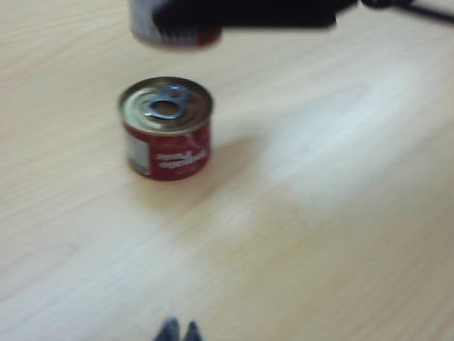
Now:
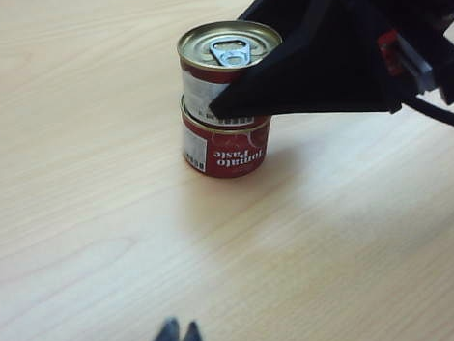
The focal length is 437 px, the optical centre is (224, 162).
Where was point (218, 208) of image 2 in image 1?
[163, 208]
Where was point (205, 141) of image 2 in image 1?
[146, 144]
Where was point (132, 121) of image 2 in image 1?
[75, 126]
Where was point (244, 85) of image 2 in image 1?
moved
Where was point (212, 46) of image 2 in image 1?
moved
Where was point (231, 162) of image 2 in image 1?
[174, 164]
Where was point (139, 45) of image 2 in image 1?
[82, 49]
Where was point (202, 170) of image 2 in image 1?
[146, 174]
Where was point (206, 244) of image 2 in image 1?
[151, 245]
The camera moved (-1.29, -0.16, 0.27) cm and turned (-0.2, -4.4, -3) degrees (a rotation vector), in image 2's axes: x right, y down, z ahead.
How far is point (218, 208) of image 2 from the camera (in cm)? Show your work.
Match in image 1: (163, 208)
Lens distortion: small
Without the rotation = (163, 208) rotated by (0.2, 4.4, 3) degrees = (195, 204)
Shift in x = 195 - 218 = -23 px
Pixels from centre = 195 - 224 = -29 px
Depth = (focal length * move right - pixels from centre * move ahead) / shift = (437 * (-1.29) - (-29) * 0.27) / (-23) = (-563.73 - (-7.83)) / (-23) = -555.9 / (-23) = 24.2 cm
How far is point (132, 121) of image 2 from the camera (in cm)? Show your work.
Match in image 1: (75, 126)
Lens distortion: small
Without the rotation = (75, 126) rotated by (0.2, 4.4, 3) degrees = (114, 119)
Shift in x = 114 - 132 = -18 px
Pixels from centre = 114 - 224 = -110 px
Depth = (focal length * move right - pixels from centre * move ahead) / shift = (437 * (-1.29) - (-110) * 0.27) / (-18) = (-563.73 - (-29.7)) / (-18) = -534.03 / (-18) = 29.7 cm
